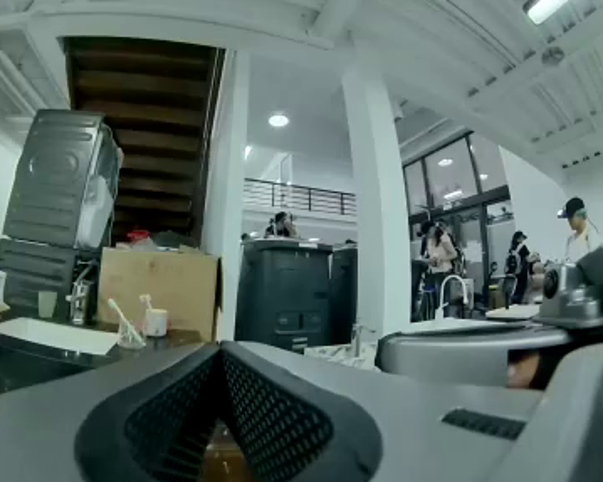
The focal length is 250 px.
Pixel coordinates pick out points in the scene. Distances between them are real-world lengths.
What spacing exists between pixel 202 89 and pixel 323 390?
2.256m

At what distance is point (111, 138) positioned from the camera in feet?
4.035

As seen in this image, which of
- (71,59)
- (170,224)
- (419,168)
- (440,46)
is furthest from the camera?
(419,168)

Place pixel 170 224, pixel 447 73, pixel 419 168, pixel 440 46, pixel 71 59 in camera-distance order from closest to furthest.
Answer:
pixel 71 59, pixel 440 46, pixel 447 73, pixel 170 224, pixel 419 168

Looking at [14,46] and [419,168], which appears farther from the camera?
[419,168]

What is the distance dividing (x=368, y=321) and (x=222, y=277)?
902mm

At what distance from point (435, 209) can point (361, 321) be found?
21.253ft

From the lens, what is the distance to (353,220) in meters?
6.213

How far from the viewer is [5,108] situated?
1.325 meters

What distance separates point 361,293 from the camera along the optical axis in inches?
62.38

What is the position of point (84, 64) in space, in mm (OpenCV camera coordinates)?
(-1647, -1422, 1237)

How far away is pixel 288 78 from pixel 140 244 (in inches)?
123.06

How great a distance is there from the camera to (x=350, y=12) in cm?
131.1

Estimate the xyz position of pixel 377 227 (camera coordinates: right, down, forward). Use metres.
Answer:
(0.438, -0.073, 1.507)

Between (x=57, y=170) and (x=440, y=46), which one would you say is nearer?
(x=57, y=170)

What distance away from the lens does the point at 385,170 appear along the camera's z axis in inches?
60.43

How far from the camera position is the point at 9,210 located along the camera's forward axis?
0.778 m

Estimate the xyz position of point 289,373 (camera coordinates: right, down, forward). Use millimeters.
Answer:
(-2, 44, 81)

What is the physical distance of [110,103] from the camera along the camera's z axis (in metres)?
1.564

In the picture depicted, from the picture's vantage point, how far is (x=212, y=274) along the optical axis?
1062 millimetres

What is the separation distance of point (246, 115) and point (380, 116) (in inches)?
34.84

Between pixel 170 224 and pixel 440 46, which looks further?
pixel 170 224

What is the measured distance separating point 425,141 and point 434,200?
1626mm
